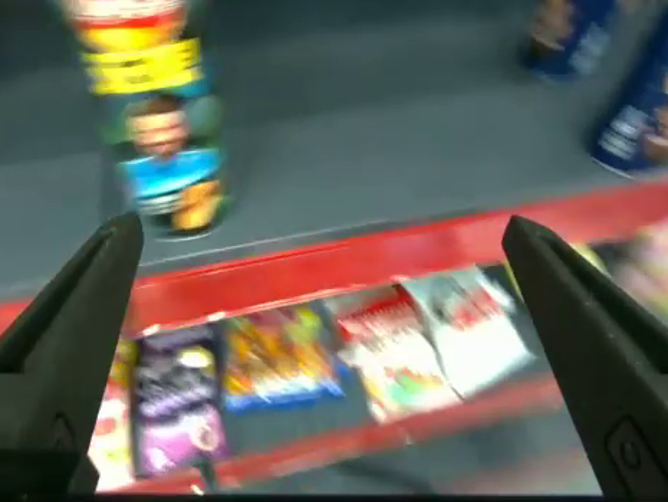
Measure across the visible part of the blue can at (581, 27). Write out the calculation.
Actual span: about 6.4 cm
Opposite edges: (536, 15), (608, 35)
Span in pixels = sqrt((608 - 536)^2 + (35 - 15)^2) = 75 px
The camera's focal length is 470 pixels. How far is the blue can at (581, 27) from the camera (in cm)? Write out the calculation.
Depth = focal length * actual span / span in pixels = 470 * 6.4 / 75 = 40.1 cm
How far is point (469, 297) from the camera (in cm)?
71.1
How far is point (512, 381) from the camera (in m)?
0.678
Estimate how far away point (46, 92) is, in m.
0.436
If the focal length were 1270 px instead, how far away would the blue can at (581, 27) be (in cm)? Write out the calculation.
Depth = focal length * actual span / span in pixels = 1270 * 6.4 / 75 = 108.4 cm
